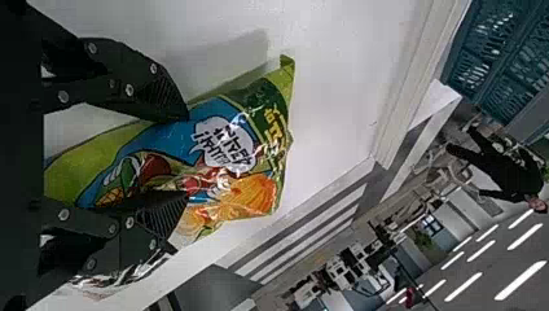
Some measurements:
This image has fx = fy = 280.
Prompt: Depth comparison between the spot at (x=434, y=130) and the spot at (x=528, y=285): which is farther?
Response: the spot at (x=528, y=285)

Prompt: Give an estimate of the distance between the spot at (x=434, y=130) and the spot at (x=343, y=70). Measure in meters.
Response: 4.31 meters

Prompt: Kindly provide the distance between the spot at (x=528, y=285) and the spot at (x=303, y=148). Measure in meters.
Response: 6.67 meters

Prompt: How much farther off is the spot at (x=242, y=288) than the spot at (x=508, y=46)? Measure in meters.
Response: 4.56 meters

